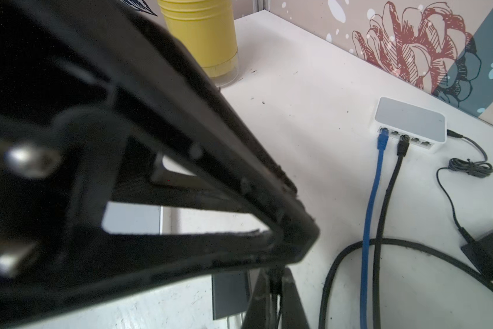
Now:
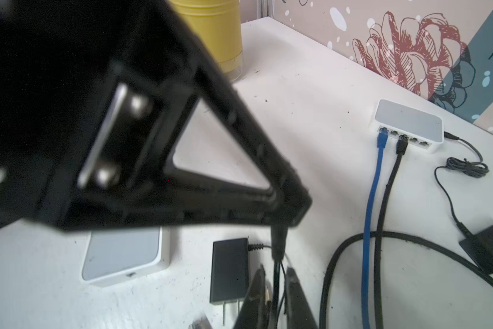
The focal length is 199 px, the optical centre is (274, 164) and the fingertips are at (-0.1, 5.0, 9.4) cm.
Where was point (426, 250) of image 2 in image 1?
[427, 257]
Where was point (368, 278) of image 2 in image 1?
[367, 288]
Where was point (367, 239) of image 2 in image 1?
[366, 248]
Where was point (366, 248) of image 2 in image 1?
[365, 257]
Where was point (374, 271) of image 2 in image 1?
[373, 281]
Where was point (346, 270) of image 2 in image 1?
[345, 280]
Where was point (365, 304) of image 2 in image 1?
[363, 314]
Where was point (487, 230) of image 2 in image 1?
[490, 236]
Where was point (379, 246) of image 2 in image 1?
[378, 255]
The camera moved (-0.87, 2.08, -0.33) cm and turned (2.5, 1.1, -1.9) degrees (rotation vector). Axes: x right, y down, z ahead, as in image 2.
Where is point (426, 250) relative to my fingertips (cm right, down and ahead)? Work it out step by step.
Same point in image 1: (427, 257)
Lens distortion: small
Corrected for the turn = (427, 257) rotated by (-2.5, -1.1, 1.9) degrees = (421, 271)
Parallax in y = 271 - 250 = 21 px
Pixels from centre = 271 - 164 = 107 px
Depth = (focal length * move down - pixels from centre * move ahead) / parallax = (199 * 2.08 - 107 * (-0.33)) / 21 = (413.92 - (-35.31)) / 21 = 449.23 / 21 = 21.4 cm
Right of the camera ≈ 16.4 cm
Down from the camera ≈ 8.7 cm
From the fingertips = (right, down, depth) - fingertips = (16.4, 8.7, 21.4) - (-0.1, 5.0, 9.4) = (16.5, 3.7, 12.0) cm
Would closing now pinch that exact spot? no
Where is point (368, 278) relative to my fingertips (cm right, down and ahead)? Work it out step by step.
Same point in image 1: (367, 288)
Lens distortion: small
Corrected for the turn = (367, 288) rotated by (-2.5, -1.1, 1.9) degrees = (361, 302)
Parallax in y = 302 - 278 = 24 px
Pixels from centre = 302 - 164 = 138 px
Depth = (focal length * move down - pixels from centre * move ahead) / parallax = (199 * 2.08 - 138 * (-0.33)) / 24 = (413.92 - (-45.54)) / 24 = 459.46 / 24 = 19.1 cm
Right of the camera ≈ 9.1 cm
Down from the camera ≈ 10.2 cm
From the fingertips = (right, down, depth) - fingertips = (9.1, 10.2, 19.1) - (-0.1, 5.0, 9.4) = (9.2, 5.2, 9.7) cm
Would closing now pinch that exact spot? no
